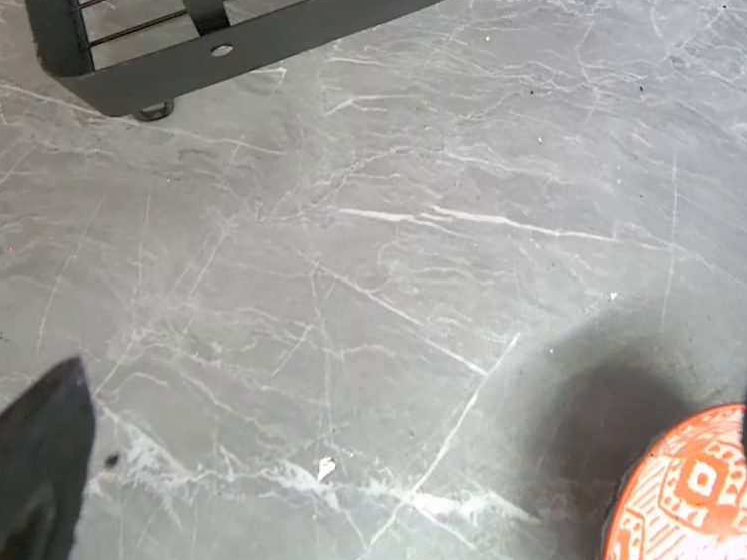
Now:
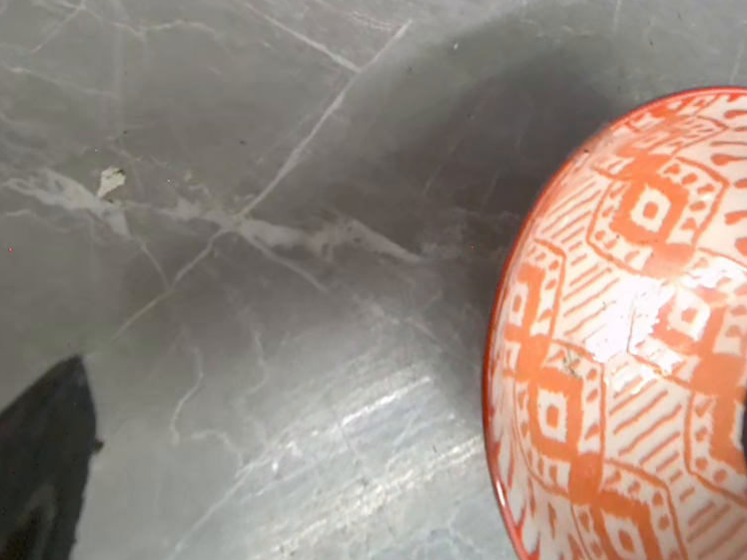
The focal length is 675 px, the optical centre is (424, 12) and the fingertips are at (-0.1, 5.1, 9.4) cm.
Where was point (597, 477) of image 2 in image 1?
out of view
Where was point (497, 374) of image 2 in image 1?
out of view
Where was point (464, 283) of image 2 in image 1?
[572, 539]
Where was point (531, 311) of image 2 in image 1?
out of view
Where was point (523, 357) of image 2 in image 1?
out of view
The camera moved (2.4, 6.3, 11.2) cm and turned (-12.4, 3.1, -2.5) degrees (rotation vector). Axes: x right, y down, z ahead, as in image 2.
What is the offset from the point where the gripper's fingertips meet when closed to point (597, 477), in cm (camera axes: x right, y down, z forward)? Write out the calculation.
Match in image 1: out of view, so can't triangulate
Depth ≈ 17.5 cm
Right of the camera ≈ 4.5 cm
Down from the camera ≈ 11.3 cm
From the fingertips = (right, down, depth) − fingertips = (4.5, 11.3, 17.5) − (-0.1, 5.1, 9.4) = (4.6, 6.2, 8.1) cm
Between the fingers? no
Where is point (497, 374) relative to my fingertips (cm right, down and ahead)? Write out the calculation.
Match in image 1: out of view, so can't triangulate
Depth ≈ 14.5 cm
Right of the camera ≈ 1.6 cm
Down from the camera ≈ 7.3 cm
From the fingertips = (right, down, depth) − fingertips = (1.6, 7.3, 14.5) − (-0.1, 5.1, 9.4) = (1.7, 2.2, 5.1) cm
Between the fingers? no
